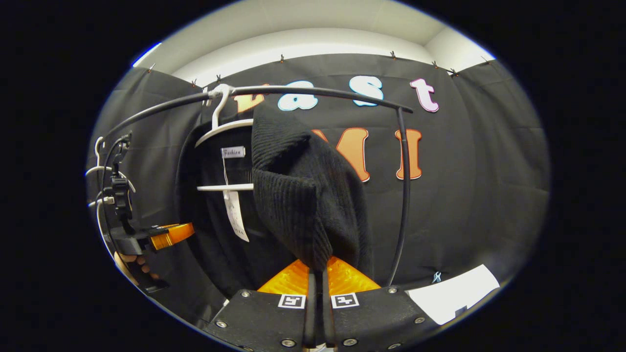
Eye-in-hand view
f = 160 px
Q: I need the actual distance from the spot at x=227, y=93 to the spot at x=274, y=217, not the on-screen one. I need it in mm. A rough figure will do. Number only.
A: 244
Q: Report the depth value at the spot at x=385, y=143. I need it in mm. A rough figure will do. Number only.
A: 811
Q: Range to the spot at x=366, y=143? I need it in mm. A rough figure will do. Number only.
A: 832
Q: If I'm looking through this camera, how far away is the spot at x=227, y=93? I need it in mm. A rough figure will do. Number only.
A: 193
